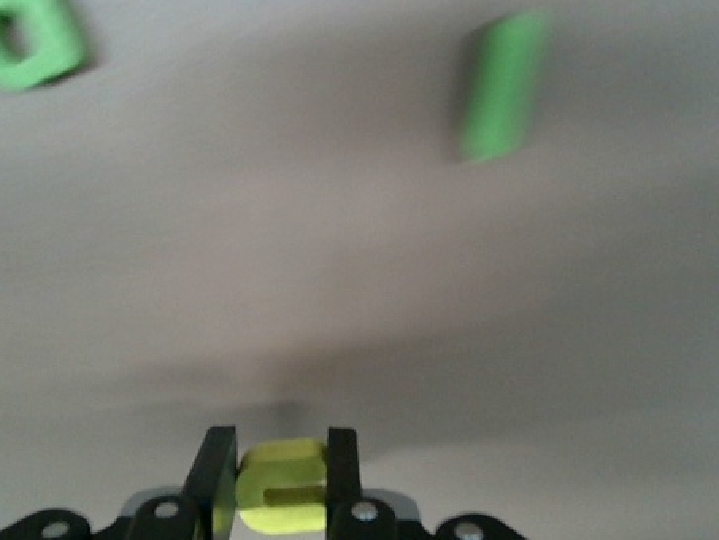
I wonder if the surface at 365,347 is further away from the camera than the surface at 102,142. (Y/N)
Y.
please estimate depth for the surface at 470,43
14.4 cm.
How far does the camera sit from the surface at 107,37?
14.0 cm.
Compute the depth of the surface at 105,280 in camera coordinates.
16.5 cm.
What's the z-distance of the surface at 164,218 from the camera?
15.9 cm.
How much distance lies between the surface at 102,142 and the surface at 365,347, point to point?
8.9 cm.
Distance, the surface at 584,250 to the surface at 164,218?
11.1 cm.
